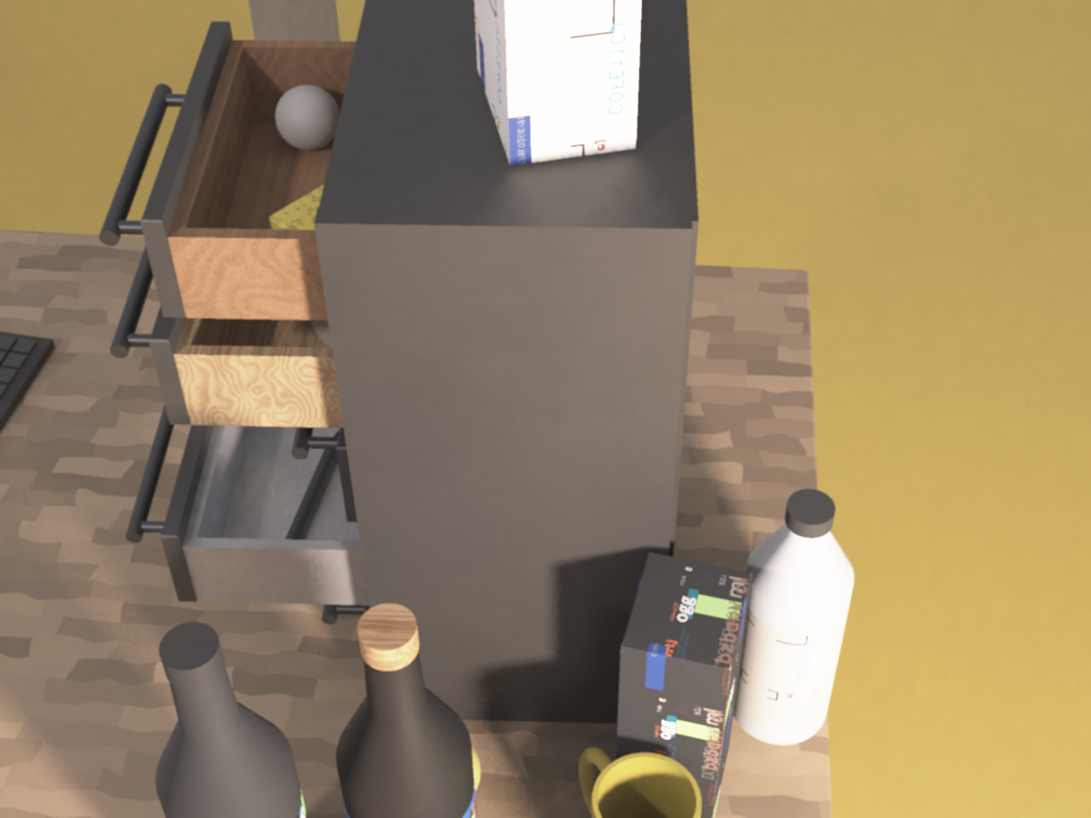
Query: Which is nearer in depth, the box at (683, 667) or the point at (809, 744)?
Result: the box at (683, 667)
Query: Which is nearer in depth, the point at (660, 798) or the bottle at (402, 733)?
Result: the bottle at (402, 733)
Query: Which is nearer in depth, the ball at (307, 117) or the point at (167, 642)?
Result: the point at (167, 642)
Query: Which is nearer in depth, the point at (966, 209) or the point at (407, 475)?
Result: the point at (407, 475)
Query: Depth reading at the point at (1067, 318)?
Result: 251.1 cm
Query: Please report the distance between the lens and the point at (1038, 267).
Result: 260.2 cm
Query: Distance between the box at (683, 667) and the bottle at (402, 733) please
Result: 17.6 cm
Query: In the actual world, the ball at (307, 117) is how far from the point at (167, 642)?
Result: 34.1 cm
